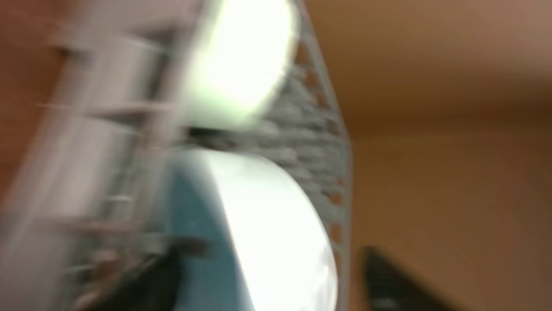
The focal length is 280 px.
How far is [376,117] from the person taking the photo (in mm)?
744

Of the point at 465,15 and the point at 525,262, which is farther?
the point at 525,262

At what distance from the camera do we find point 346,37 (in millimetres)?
492

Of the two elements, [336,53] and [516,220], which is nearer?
[336,53]

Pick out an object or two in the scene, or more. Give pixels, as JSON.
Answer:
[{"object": "pale blue bowl", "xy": [260, 233]}]

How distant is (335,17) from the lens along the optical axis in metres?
0.45

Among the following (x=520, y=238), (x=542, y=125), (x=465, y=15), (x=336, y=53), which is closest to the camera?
(x=465, y=15)

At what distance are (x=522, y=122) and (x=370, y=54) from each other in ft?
1.49

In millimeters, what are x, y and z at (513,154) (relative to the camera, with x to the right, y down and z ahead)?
(568, -2, 654)

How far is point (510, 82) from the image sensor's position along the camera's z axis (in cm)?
57.0

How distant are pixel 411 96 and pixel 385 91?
0.07 meters

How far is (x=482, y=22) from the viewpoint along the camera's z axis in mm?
437

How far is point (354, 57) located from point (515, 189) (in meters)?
0.48

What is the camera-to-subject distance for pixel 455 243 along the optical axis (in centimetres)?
62.6

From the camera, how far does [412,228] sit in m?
0.67

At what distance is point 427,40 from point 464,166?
0.36 metres

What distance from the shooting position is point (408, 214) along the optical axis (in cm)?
68.4

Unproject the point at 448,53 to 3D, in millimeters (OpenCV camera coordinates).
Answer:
(324, -186, 510)
